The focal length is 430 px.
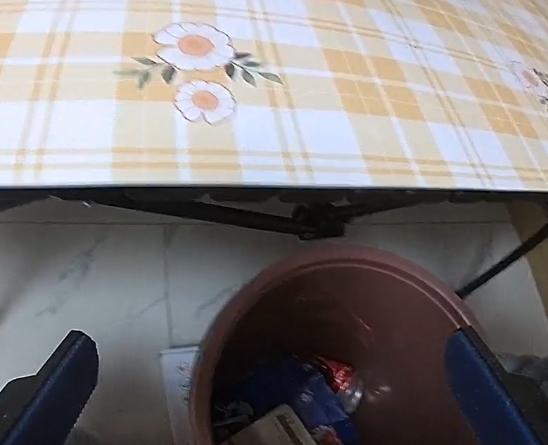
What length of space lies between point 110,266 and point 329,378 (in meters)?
0.372

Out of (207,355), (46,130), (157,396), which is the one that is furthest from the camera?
(157,396)

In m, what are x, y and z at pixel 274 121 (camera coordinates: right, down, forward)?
(0.000, -0.044, 0.185)

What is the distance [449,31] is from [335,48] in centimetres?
12.4

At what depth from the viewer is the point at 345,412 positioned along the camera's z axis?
45.2cm

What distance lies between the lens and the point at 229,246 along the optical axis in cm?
71.0

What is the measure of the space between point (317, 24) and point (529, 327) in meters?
0.830

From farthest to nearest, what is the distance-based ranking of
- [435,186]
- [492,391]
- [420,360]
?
[420,360] > [435,186] > [492,391]

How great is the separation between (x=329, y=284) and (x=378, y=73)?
0.205m

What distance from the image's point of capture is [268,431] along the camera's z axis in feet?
1.276

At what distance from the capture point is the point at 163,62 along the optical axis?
0.186m

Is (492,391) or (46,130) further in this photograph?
(46,130)

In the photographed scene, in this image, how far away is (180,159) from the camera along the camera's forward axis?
0.161m

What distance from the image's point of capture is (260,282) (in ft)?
1.045

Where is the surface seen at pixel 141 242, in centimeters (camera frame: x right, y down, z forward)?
(-21.1, 3.2, 66.8)

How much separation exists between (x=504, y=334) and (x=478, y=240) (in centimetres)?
21.5

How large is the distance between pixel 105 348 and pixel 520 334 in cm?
78.1

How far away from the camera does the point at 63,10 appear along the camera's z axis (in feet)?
0.614

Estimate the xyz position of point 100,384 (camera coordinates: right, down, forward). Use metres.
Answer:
(-0.240, 0.228, 0.542)

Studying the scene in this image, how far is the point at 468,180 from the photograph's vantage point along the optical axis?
0.671 feet

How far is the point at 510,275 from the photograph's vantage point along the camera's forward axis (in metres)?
0.841

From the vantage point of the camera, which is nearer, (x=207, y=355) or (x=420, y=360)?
(x=207, y=355)

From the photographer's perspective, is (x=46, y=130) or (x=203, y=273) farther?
(x=203, y=273)
